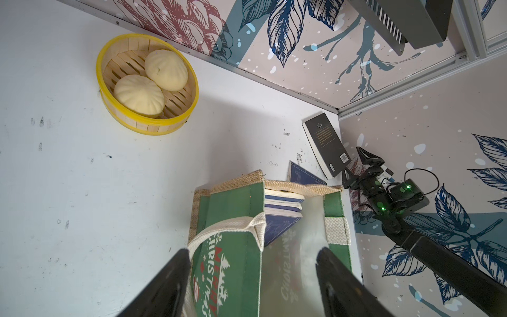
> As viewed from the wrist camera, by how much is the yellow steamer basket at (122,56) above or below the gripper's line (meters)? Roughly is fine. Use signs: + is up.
+0.09
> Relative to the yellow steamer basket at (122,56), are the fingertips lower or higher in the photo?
lower
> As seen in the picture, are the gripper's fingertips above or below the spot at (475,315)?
above
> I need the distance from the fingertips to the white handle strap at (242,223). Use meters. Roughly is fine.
0.11
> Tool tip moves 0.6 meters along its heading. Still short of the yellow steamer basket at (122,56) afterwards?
no
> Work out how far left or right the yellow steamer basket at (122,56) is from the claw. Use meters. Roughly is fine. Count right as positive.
-0.24
